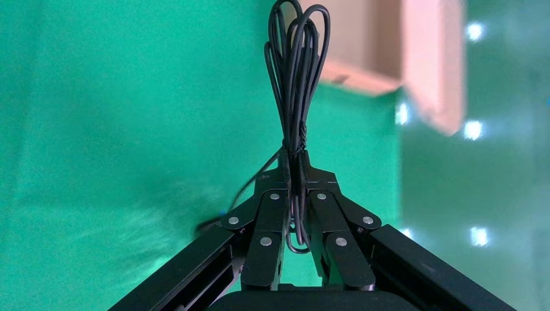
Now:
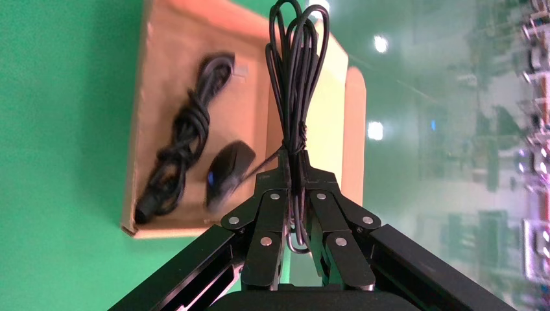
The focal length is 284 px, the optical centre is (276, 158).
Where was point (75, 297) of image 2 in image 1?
[254, 106]
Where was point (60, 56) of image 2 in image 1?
out of view
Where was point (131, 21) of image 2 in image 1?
out of view
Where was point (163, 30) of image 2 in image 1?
out of view
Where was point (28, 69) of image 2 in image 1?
out of view
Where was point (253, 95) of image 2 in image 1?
out of view
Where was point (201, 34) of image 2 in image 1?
out of view
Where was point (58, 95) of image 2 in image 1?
out of view
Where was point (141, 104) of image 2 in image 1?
out of view
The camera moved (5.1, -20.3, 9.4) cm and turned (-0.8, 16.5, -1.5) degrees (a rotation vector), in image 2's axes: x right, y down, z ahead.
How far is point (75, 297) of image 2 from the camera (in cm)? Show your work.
Match in image 1: (254, 106)
Lens distortion: small
Without the rotation = (254, 106) rotated by (0.8, -16.5, 1.5) degrees = (169, 97)
Disparity in y = 97 − 297 = -200 px
Pixels from centre = 97 − 158 = -61 px
Depth = (focal length × move down − pixels from centre × move ahead) ÷ disparity = (284 × (-20.3) − (-61) × 9.4) ÷ (-200) = (-5765.2 − (-573.4)) ÷ (-200) = -5191.8 ÷ (-200) = 26.0 cm
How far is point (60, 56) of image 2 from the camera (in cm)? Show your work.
Match in image 1: out of view, so can't triangulate
Estimated depth ≈ 25.3 cm
